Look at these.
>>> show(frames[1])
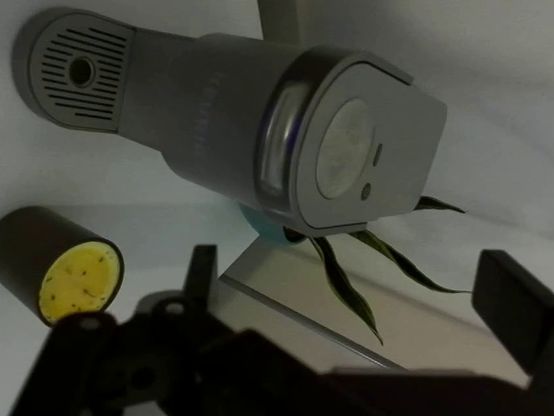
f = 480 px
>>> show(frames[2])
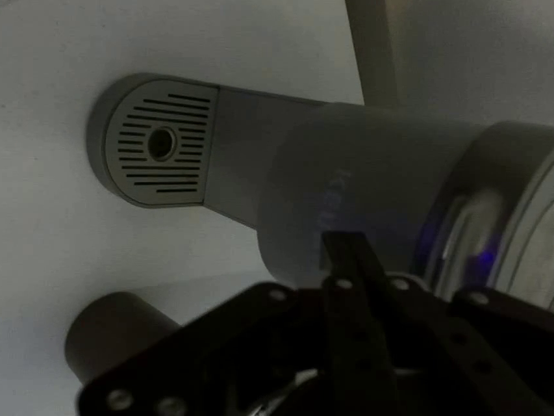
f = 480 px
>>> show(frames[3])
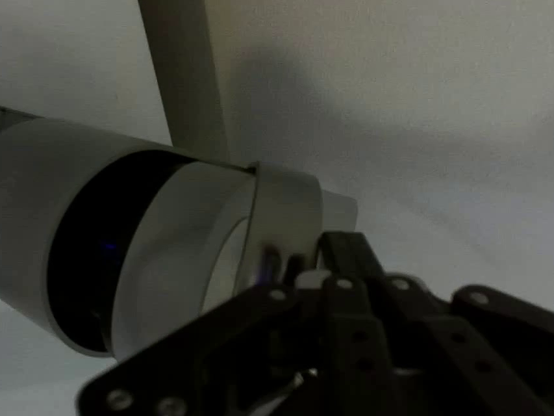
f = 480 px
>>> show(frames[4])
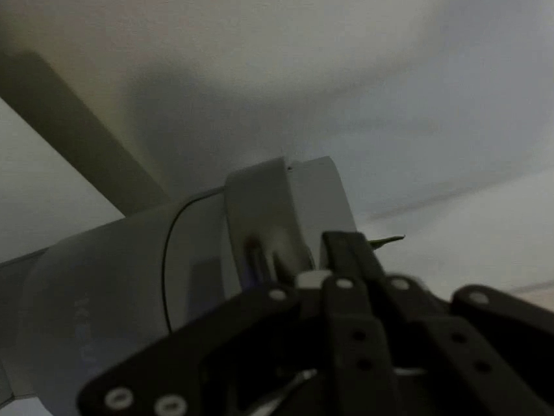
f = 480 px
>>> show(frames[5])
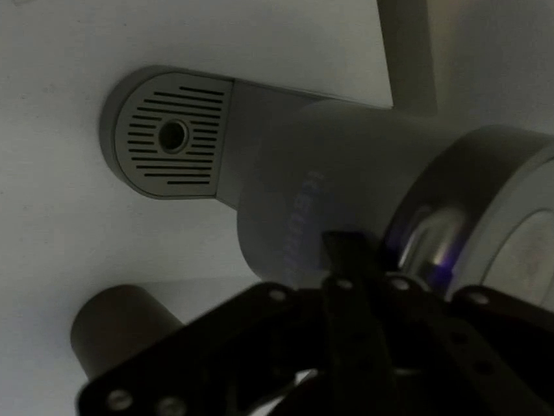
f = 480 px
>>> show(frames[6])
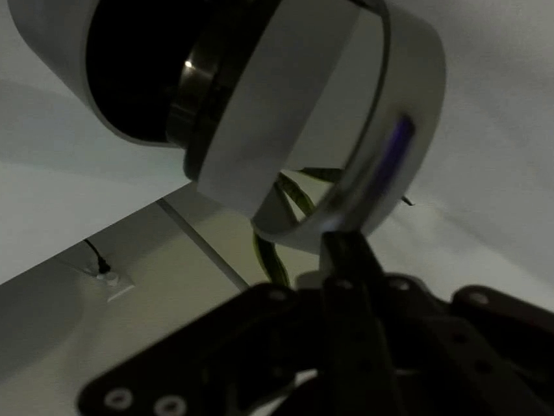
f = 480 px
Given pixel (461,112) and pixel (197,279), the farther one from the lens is pixel (197,279).
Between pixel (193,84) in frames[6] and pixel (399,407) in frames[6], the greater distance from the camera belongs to pixel (193,84) in frames[6].
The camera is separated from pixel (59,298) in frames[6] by 41 inches.
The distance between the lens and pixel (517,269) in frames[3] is 27 inches.
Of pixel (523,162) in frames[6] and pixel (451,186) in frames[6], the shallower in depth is pixel (523,162) in frames[6].
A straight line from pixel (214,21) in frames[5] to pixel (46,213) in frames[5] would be 8 inches long.
